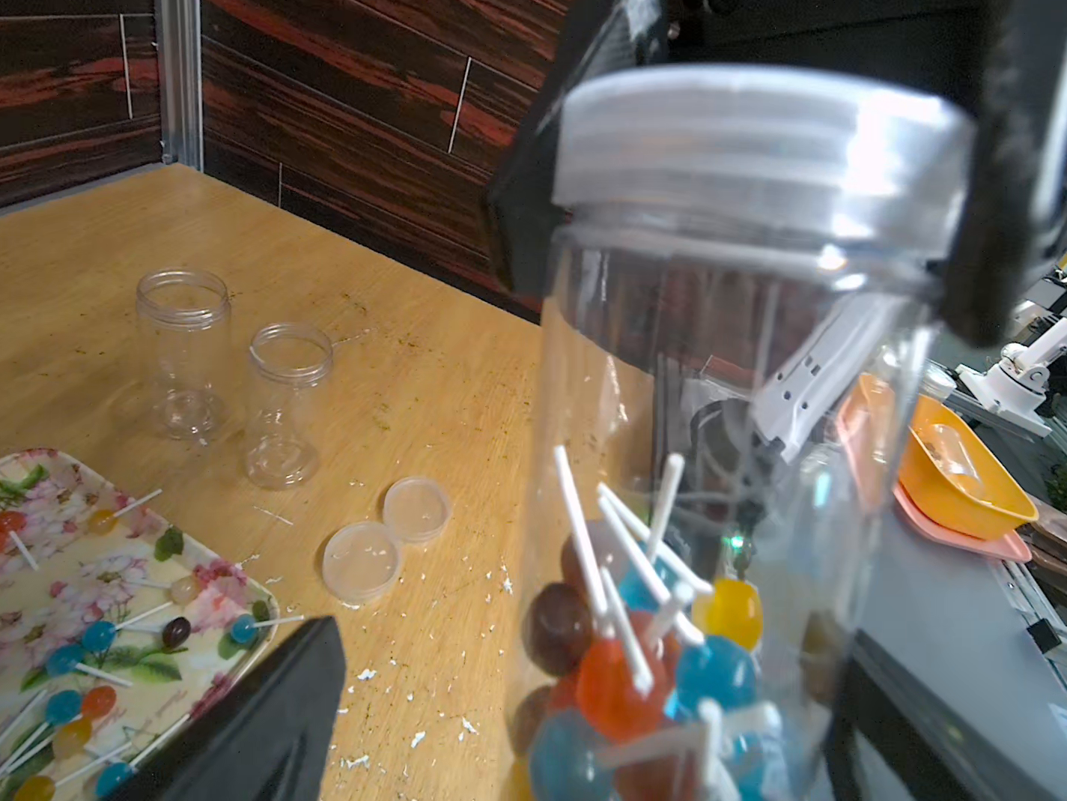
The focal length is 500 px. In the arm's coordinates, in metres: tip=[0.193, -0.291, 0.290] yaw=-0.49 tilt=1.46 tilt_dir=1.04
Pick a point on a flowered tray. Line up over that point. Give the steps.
Flowered tray: at (16, 611)
Where the gripper would land: (566, 642)
Offset right in the picture ≈ -0.230 m
Offset up in the picture ≈ 0.111 m
Picture right, in the arm's axes = (cos(yaw), sin(yaw)) = (cos(-0.49), sin(-0.49)) = (0.882, -0.471)
Picture up, in the arm's axes = (-sin(yaw), cos(yaw)) = (0.471, 0.882)
Move = offset right × picture right + offset up × picture up = -0.230 × (0.882, -0.471) + 0.111 × (0.471, 0.882) = (-0.151, 0.206) m
New position = tip + move = (0.193, -0.291) + (-0.151, 0.206) = (0.042, -0.085) m
Distance to move = √((-0.151)² + 0.206²) = 0.255 m
Already lined up (within 0.02 m)? 0.255 ≥ 0.02, so no
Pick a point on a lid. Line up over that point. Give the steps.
Lid: at (415, 503)
Where the gripper would land: (566, 642)
Offset right in the picture ≈ -0.038 m
Offset up in the picture ≈ 0.245 m
Picture right, in the arm's axes = (cos(yaw), sin(yaw)) = (cos(-0.49), sin(-0.49)) = (0.882, -0.471)
Picture up, in the arm's axes = (-sin(yaw), cos(yaw)) = (0.471, 0.882)
Move = offset right × picture right + offset up × picture up = -0.038 × (0.882, -0.471) + 0.245 × (0.471, 0.882) = (0.082, 0.234) m
New position = tip + move = (0.193, -0.291) + (0.082, 0.234) = (0.275, -0.057) m
Distance to move = √(0.082² + 0.234²) = 0.248 m
Already lined up (within 0.02 m)? 0.248 ≥ 0.02, so no
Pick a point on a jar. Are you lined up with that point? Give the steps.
Jar: at (185, 340)
Where the gripper would land: (566, 642)
Offset right in the picture ≈ -0.219 m
Offset up in the picture ≈ 0.248 m
Picture right, in the arm's axes = (cos(yaw), sin(yaw)) = (cos(-0.49), sin(-0.49)) = (0.882, -0.471)
Picture up, in the arm's axes = (-sin(yaw), cos(yaw)) = (0.471, 0.882)
Move = offset right × picture right + offset up × picture up = -0.219 × (0.882, -0.471) + 0.248 × (0.471, 0.882) = (-0.076, 0.322) m
New position = tip + move = (0.193, -0.291) + (-0.076, 0.322) = (0.117, 0.031) m
Distance to move = √((-0.076)² + 0.322²) = 0.331 m
Lined up (within 0.02 m)? 0.331 ≥ 0.02, so no
